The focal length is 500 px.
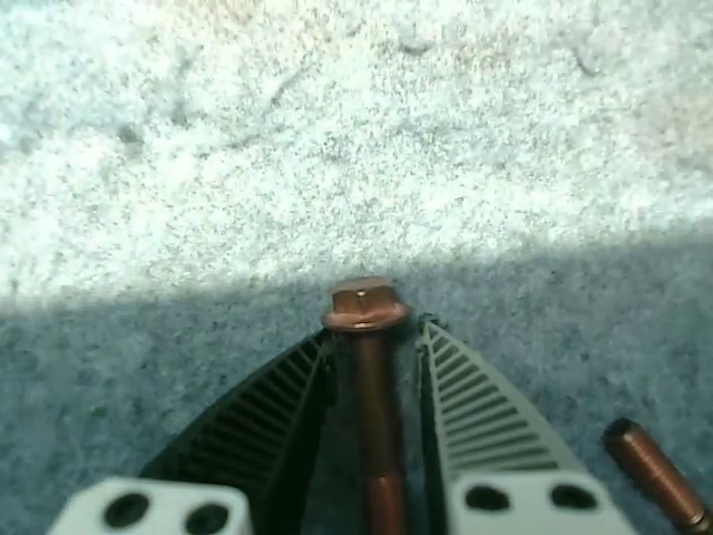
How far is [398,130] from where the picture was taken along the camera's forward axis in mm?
126

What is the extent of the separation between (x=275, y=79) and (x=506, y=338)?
87 millimetres

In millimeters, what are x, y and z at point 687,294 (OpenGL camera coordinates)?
(86, -7, -131)

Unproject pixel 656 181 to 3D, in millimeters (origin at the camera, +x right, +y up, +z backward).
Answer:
(77, 22, -129)

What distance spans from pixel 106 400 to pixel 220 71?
8.6 cm

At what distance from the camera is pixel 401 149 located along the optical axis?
0.126 m

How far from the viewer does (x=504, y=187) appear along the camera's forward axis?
0.419ft

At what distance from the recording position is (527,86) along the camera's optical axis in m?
0.127

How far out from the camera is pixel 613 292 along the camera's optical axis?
0.130 m

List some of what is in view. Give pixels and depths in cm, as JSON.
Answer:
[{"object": "copper bolt", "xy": [372, 401], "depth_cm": 11.8}]

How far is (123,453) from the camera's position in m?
0.127

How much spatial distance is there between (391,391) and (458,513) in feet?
0.165

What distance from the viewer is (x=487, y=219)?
0.128 metres

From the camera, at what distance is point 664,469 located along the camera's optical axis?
126 mm

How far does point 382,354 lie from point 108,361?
69 millimetres
